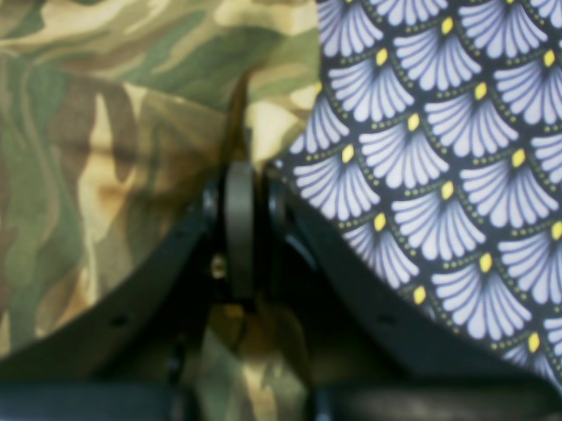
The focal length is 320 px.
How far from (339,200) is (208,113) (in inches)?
2.55

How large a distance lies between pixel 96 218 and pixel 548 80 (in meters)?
0.20

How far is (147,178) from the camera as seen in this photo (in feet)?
0.41

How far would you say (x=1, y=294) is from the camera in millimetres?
125

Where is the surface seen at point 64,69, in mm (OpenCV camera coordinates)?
(-86, -56, 121)

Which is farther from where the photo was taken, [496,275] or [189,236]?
[496,275]

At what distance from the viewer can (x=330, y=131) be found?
0.14m

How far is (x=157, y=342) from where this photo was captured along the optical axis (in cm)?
5.9

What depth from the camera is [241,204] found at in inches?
3.75

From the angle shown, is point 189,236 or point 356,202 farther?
point 356,202

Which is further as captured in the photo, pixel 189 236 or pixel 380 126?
pixel 380 126

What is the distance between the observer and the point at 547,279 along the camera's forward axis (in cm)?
14.5

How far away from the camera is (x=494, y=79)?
148mm

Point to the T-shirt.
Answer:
[27, 176]

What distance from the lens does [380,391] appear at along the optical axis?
3.9 cm

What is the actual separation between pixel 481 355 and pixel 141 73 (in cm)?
13.7

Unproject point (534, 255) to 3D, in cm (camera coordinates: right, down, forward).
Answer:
(10.8, 1.9, 14.5)

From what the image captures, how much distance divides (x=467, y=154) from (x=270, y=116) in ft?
0.29
